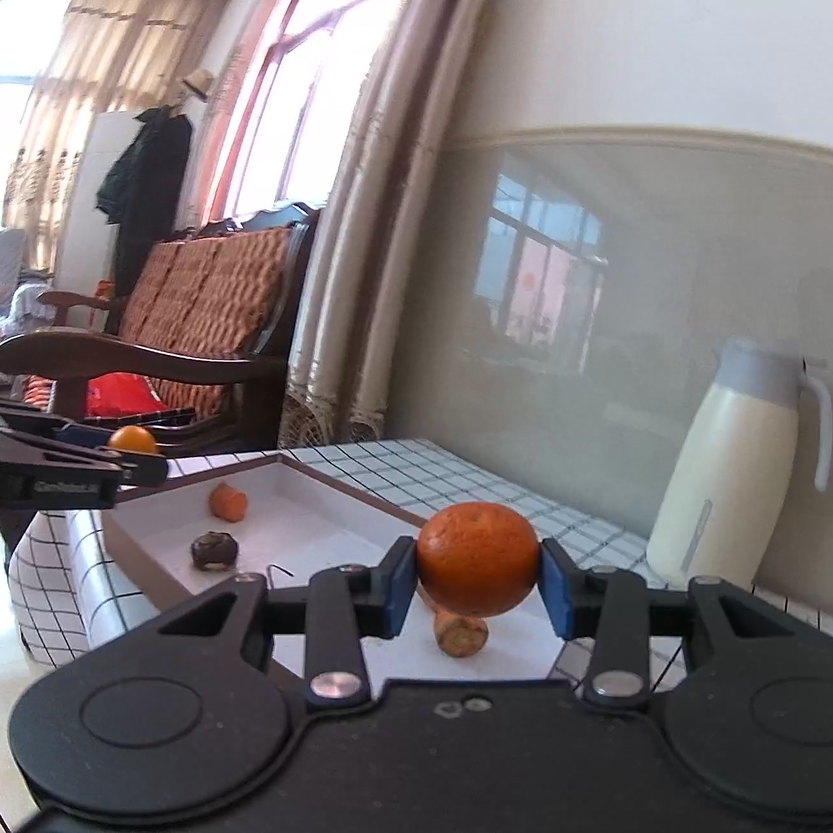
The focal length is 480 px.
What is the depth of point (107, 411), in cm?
82.9
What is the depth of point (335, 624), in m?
0.073
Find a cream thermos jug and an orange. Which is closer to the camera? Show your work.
Cream thermos jug: at (734, 466), depth: about 42.9 cm
Orange: at (477, 553), depth: about 12.9 cm
Depths: 12.9 < 42.9
Closer to the camera: orange
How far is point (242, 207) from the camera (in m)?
1.669
